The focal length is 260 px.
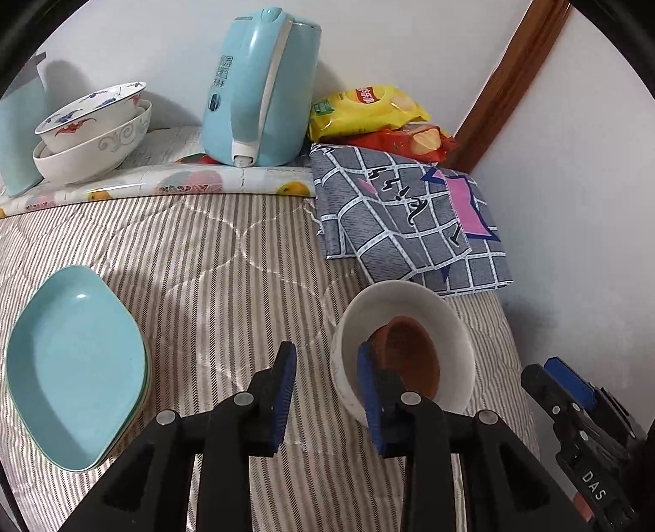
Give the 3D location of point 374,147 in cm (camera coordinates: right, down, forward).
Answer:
(6.8, -17.4, 34.7)

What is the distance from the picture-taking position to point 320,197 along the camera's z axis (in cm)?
27.1

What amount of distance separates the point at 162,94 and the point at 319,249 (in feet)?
1.238

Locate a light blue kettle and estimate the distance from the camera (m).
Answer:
(263, 86), 0.185 m

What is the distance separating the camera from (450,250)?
0.964 feet

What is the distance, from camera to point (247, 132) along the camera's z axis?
23.5 centimetres

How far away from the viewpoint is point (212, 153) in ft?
0.958

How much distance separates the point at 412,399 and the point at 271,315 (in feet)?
0.539

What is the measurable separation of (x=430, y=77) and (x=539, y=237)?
355 millimetres

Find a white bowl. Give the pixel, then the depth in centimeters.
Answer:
(449, 324), 20.3 centimeters

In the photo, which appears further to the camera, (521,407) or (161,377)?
(521,407)

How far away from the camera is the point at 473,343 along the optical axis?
267 millimetres

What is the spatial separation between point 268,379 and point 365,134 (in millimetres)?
362

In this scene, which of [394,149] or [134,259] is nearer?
[134,259]

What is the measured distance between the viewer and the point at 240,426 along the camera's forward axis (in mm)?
62

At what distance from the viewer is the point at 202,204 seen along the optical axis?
26.6 cm

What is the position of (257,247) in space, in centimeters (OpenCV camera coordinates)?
(-7.0, -1.9, 25.5)

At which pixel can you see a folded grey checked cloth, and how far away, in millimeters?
(407, 222), 285 millimeters

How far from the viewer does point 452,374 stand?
0.608 feet

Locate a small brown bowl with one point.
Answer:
(415,354)

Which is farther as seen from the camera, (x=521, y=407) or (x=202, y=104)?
(x=202, y=104)
